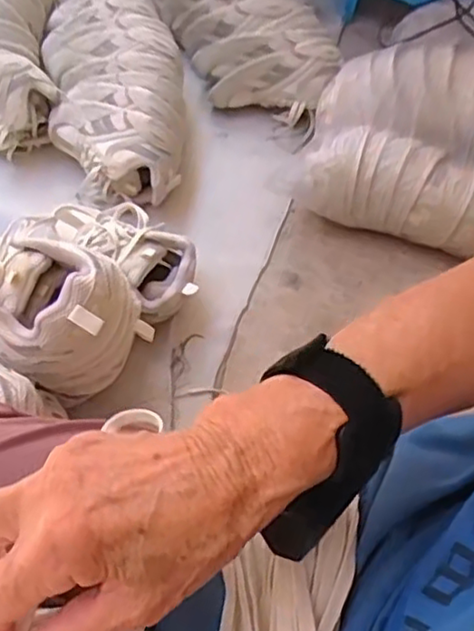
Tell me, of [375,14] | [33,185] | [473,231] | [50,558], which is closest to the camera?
[50,558]

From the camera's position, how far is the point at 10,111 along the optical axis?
1012 mm

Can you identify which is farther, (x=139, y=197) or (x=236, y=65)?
(x=236, y=65)

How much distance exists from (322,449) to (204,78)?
106.8 centimetres

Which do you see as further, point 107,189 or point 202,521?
point 107,189

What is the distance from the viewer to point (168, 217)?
1.020m

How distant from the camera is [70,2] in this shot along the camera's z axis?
4.011 feet

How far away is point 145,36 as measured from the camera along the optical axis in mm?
1081

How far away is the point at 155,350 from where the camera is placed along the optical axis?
876 millimetres

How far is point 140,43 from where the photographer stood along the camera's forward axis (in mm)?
1075

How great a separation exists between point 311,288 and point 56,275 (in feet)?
1.456

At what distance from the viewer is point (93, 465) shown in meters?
0.245

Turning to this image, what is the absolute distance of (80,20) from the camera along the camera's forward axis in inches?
45.61

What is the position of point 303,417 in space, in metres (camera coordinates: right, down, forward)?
(0.026, 0.041, 0.262)

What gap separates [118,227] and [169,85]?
0.984ft

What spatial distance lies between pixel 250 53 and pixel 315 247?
0.367 meters

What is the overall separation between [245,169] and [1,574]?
96.6 centimetres

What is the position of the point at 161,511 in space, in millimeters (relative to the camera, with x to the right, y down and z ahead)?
(-28, 72, 236)

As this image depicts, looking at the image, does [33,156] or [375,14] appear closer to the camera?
[33,156]

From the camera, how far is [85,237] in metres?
0.880

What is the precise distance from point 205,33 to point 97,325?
2.680ft

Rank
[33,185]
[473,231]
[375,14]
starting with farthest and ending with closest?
1. [375,14]
2. [33,185]
3. [473,231]

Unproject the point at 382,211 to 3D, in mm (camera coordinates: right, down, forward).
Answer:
(208, -147, 989)
